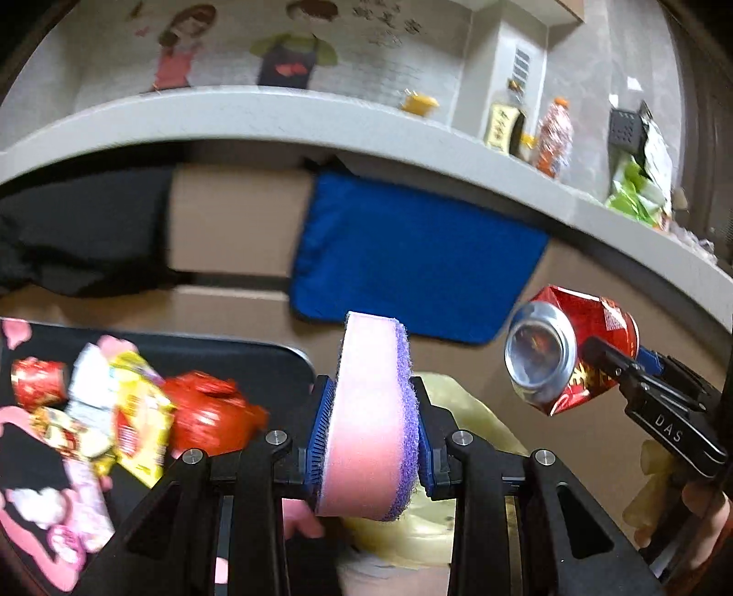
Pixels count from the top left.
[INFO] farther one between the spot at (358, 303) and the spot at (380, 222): the spot at (358, 303)
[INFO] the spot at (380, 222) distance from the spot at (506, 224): 0.190m
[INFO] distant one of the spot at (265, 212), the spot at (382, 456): the spot at (265, 212)
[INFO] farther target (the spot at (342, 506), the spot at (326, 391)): the spot at (326, 391)
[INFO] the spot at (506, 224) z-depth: 0.359m
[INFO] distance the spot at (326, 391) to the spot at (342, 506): 0.043m
